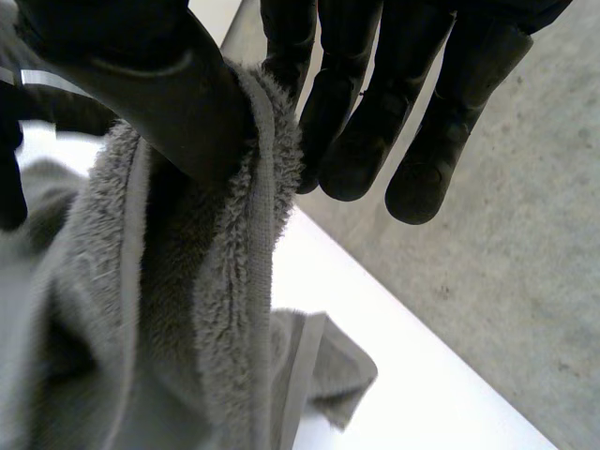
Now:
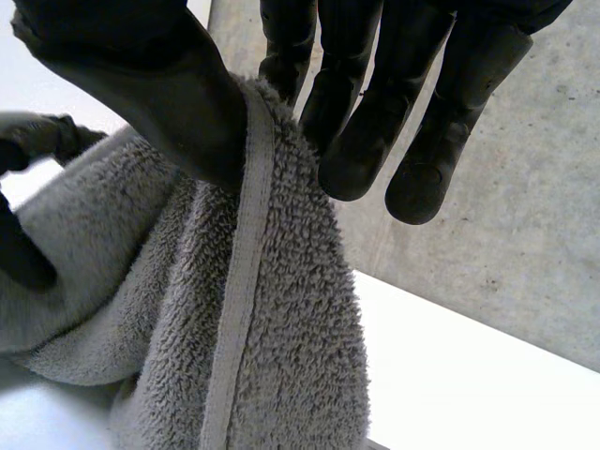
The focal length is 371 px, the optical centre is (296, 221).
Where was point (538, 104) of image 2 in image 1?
[556, 141]
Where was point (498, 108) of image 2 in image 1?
[517, 131]
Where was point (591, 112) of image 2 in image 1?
out of view
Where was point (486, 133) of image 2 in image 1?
[496, 151]
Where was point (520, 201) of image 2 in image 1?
[501, 226]
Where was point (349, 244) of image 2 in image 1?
[332, 211]
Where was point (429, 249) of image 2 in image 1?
[402, 241]
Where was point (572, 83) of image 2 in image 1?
[596, 132]
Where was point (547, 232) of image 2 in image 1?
[512, 263]
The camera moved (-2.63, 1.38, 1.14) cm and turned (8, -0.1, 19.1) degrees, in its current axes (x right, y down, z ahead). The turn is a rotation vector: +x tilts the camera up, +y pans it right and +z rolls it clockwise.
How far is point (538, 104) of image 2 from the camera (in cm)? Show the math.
In image 1: (556, 141)
Lens distortion: small
With the camera's turn undone = (556, 141) rotated by (-8, 0.1, -19.1) degrees = (517, 116)
Disparity in x = 517 − 538 = -21 px
Pixels from centre = 517 − 296 = 221 px
Depth = (focal length × move right − pixels from centre × move ahead) / disparity = (371 × (-2.63) − 221 × 1.14) / (-21) = (-975.73 − 251.94) / (-21) = -1227.67 / (-21) = 58.5 cm
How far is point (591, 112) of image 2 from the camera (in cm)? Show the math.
In image 1: out of view, so can't triangulate
Estimated depth ≈ 54.4 cm
